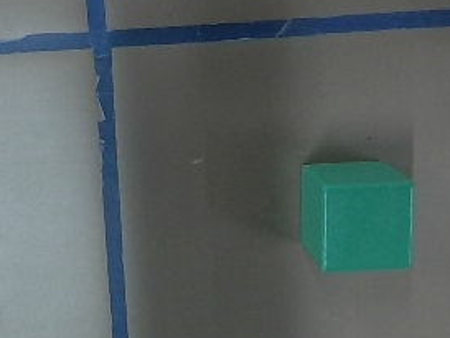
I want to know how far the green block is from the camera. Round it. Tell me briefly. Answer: 16 inches.
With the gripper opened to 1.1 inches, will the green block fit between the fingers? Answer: no
